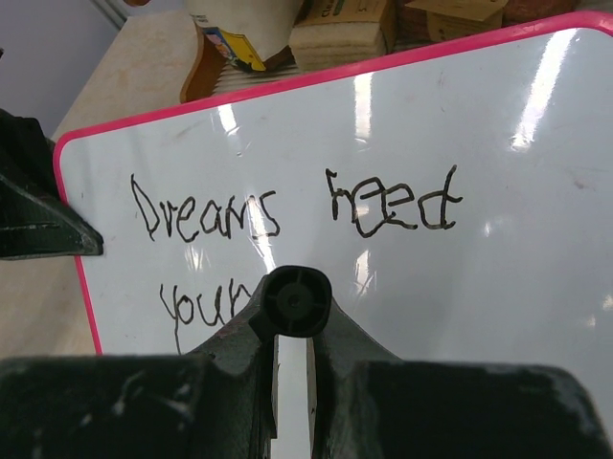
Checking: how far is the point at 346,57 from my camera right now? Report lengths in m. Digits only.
0.389
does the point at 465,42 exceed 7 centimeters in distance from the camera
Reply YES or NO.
YES
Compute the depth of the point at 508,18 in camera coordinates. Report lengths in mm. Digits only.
309
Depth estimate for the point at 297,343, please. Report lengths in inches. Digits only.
8.9
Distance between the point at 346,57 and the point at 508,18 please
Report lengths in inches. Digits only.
5.9
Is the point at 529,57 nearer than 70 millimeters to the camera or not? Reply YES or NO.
NO
